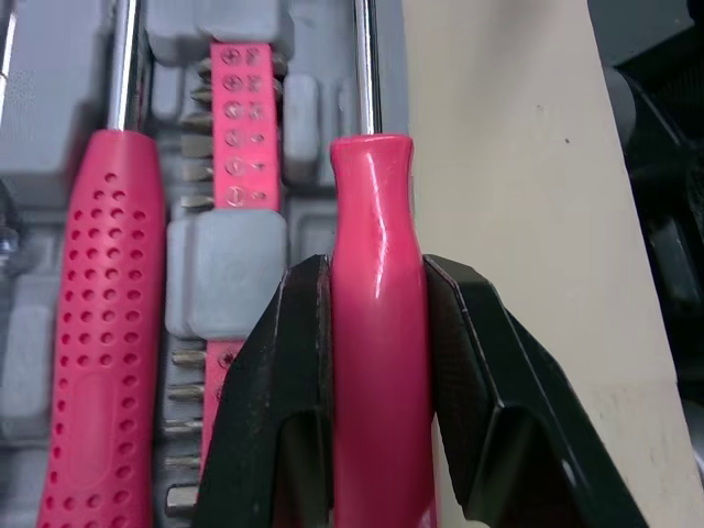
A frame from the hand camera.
Q1. Where in the image do you see a pink-handled screwdriver, and how far from the camera (in inches)?
A1. column 374, row 187, 4 inches

Q2. Could you work out the distance between the spot at column 220, row 26 and the spot at column 315, row 73?
A2. around 1 inch

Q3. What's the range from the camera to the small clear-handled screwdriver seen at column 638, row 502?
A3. The camera can't see the small clear-handled screwdriver from here.

Q4. depth from camera for the spot at column 153, row 350
A4. around 4 inches

